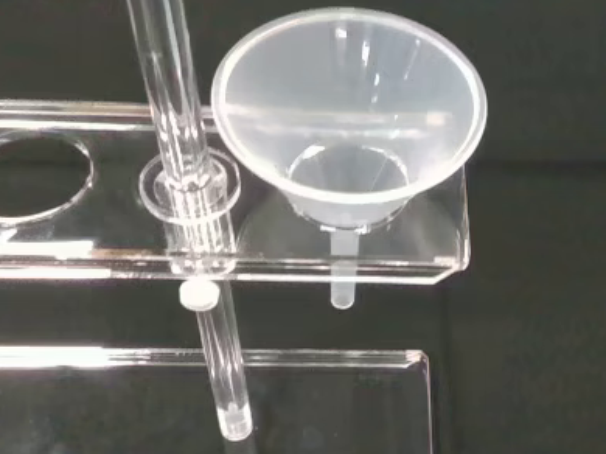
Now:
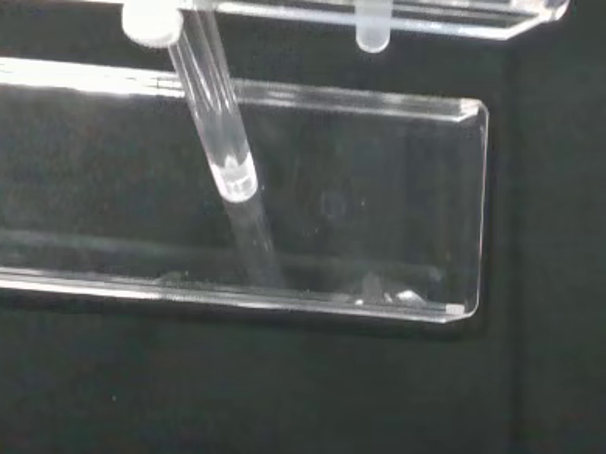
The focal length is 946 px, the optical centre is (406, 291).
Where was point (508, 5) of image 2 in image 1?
[433, 262]
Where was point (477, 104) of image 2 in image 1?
[419, 353]
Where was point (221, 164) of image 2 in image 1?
[225, 408]
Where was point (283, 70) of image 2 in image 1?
[267, 340]
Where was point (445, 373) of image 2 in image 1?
out of view
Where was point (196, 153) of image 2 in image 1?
[202, 406]
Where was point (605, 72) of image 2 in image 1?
[515, 324]
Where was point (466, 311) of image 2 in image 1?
out of view
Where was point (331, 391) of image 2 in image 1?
out of view
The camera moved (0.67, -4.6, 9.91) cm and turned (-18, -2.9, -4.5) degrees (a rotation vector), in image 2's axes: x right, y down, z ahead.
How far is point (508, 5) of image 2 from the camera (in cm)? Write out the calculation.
In image 1: (433, 262)
Lens distortion: small
With the camera's turn undone = (433, 262) rotated by (18, 2.9, 4.5) degrees = (499, -45)
Parallax in y = -45 - 5 = -50 px
Pixels from centre = -45 - 291 = -336 px
Depth = (focal length * move down - pixels from centre * move ahead) / parallax = (946 * (-4.6) - (-336) * 9.91) / (-50) = (-4351.6 - (-3329.76)) / (-50) = -1021.84 / (-50) = 20.4 cm
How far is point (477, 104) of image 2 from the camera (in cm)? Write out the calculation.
In image 1: (419, 353)
Lens distortion: small
With the camera's turn undone = (419, 353) rotated by (18, 2.9, 4.5) degrees = (475, 54)
Parallax in y = 54 - 104 = -50 px
Pixels from centre = 54 - 291 = -237 px
Depth = (focal length * move down - pixels from centre * move ahead) / parallax = (946 * (-4.6) - (-237) * 9.91) / (-50) = (-4351.6 - (-2348.67)) / (-50) = -2002.93 / (-50) = 40.1 cm
